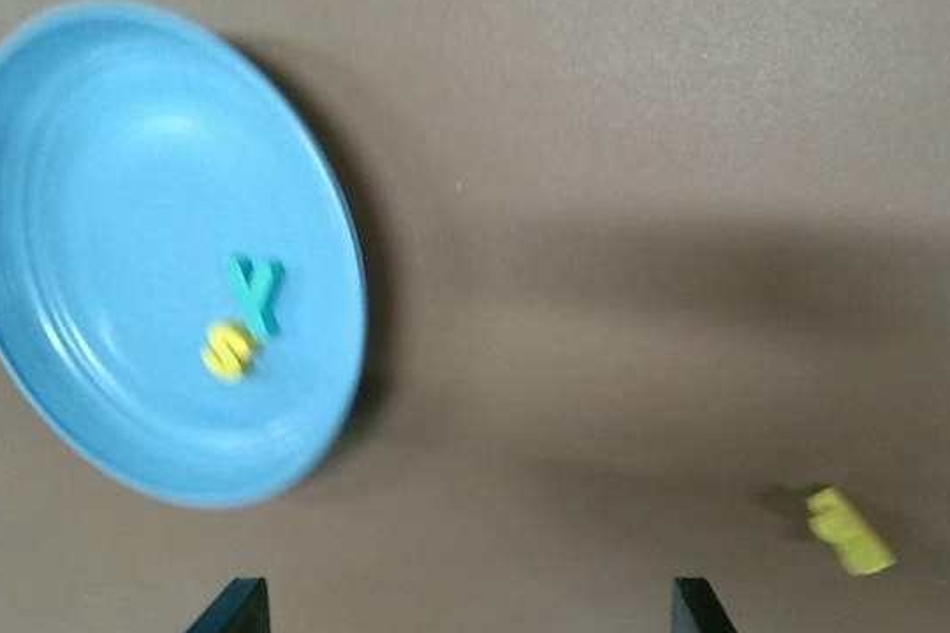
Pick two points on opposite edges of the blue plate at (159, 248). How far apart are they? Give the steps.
Physical size ~ 19.7 cm
Edges: (22, 27), (299, 480)
Size in the image = sqrt((299 - 22)**2 + (480 - 27)**2) = 531 px
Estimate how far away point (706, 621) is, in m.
0.127
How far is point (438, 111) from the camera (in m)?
0.239
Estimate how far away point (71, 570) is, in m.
0.371
